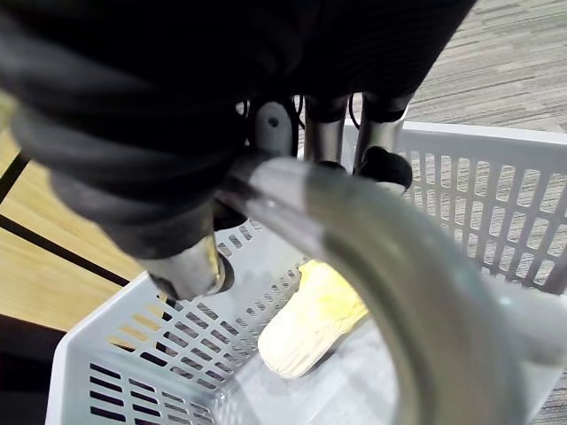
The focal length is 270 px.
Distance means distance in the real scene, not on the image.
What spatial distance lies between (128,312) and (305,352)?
0.18 meters

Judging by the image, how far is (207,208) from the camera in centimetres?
7.5

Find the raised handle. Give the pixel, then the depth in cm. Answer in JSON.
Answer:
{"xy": [371, 266], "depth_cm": 6.8}

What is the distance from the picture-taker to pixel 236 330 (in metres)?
0.31

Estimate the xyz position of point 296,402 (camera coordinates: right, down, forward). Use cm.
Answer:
(2.2, 20.0, 29.9)

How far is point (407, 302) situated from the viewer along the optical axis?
0.216ft

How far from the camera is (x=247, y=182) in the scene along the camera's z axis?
78 millimetres

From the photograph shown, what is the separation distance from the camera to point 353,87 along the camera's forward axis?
0.08 meters

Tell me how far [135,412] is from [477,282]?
0.896 ft

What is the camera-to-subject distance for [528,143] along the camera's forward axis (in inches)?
6.45

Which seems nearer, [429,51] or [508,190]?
[429,51]

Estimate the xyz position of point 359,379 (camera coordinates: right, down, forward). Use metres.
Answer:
(0.086, 0.162, 0.279)

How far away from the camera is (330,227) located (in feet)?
0.23

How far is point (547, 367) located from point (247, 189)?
0.16 meters

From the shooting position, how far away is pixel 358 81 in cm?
7.4

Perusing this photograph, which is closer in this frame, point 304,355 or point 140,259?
point 140,259

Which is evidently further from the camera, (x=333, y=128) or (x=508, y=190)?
(x=508, y=190)

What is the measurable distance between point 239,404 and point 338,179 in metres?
0.33
